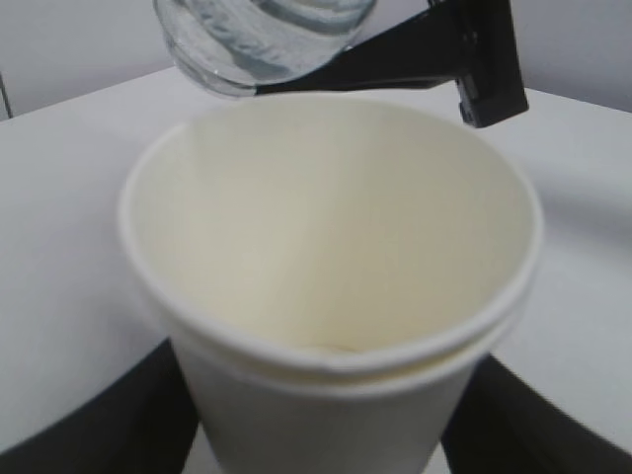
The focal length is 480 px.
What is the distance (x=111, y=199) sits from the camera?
0.293m

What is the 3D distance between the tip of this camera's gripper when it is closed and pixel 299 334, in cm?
3.5

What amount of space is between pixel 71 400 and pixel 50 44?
33.2 cm

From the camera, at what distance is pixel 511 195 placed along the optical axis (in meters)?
0.093

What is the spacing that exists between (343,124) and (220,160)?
0.100ft

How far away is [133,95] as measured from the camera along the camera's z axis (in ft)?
1.451

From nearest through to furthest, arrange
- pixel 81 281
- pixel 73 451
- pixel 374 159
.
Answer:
pixel 73 451 < pixel 374 159 < pixel 81 281

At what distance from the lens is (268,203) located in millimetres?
124

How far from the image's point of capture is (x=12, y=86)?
0.385 meters

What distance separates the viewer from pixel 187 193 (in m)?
0.102

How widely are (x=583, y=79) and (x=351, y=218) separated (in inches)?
20.72

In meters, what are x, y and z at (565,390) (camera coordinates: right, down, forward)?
(0.103, 0.070, 0.202)

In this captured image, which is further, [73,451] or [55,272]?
[55,272]

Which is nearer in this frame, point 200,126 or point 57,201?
point 200,126

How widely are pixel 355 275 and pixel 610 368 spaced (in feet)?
0.480

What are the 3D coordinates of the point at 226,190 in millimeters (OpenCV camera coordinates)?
(-21, -7, 113)

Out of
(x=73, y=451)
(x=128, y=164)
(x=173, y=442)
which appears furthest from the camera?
(x=128, y=164)

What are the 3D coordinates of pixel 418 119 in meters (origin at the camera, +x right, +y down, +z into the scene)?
(0.023, -0.023, 0.110)

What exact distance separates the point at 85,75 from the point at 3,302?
28.9 cm

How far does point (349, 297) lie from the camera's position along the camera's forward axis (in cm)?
14.7

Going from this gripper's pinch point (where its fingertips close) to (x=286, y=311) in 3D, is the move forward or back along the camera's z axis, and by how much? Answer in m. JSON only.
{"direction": "forward", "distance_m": 0.030}

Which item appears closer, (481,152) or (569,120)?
(481,152)

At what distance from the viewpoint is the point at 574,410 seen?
0.635ft

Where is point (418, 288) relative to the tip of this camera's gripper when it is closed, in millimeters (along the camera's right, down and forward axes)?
(24, -18, 7)

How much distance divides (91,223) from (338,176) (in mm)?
197

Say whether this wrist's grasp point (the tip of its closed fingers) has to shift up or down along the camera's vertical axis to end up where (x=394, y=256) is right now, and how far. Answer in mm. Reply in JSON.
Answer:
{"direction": "up", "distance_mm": 26}

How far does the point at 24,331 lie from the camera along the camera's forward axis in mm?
203
